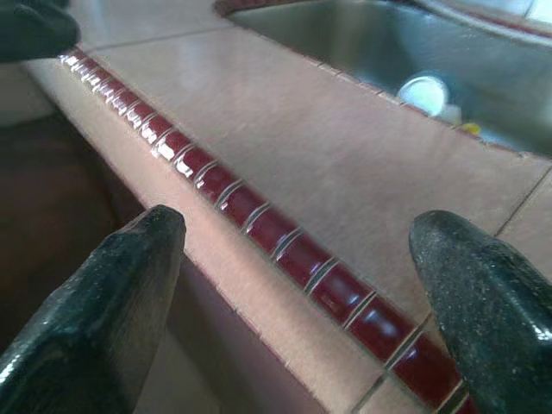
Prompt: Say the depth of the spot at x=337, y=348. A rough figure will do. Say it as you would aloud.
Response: twelve centimetres

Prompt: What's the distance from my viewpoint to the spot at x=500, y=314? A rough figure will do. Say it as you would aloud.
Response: six centimetres

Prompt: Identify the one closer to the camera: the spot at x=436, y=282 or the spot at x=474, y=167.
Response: the spot at x=436, y=282

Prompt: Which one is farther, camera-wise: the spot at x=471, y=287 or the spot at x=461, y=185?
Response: the spot at x=461, y=185

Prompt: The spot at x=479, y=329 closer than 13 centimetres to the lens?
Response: yes

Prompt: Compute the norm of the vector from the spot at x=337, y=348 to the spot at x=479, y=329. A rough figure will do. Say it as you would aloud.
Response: six centimetres

